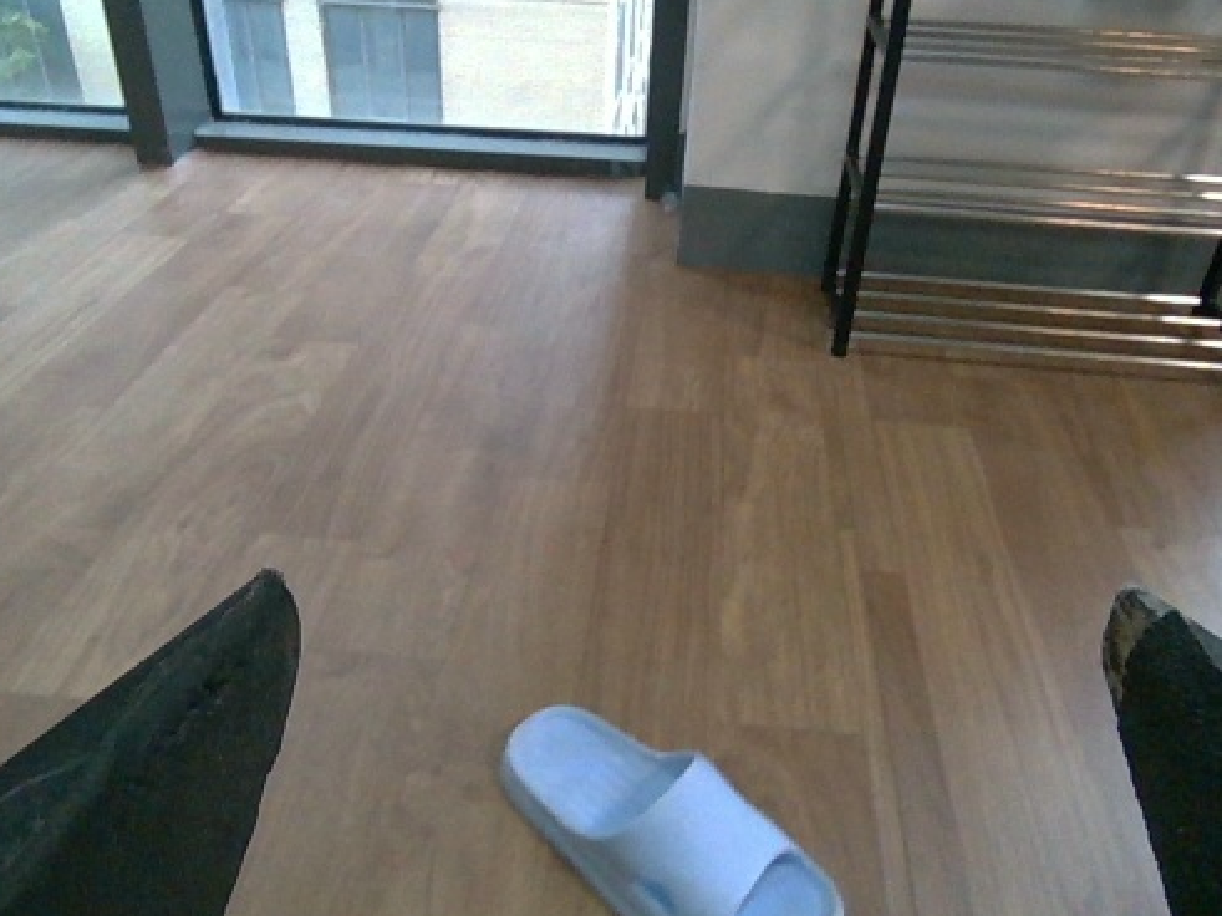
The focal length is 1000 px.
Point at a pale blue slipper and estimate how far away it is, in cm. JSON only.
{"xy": [690, 864], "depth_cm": 57.4}
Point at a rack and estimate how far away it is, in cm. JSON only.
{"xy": [1098, 342], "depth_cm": 122.0}
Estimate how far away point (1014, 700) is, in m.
0.735
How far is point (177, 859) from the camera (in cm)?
7.9
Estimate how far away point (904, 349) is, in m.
1.210
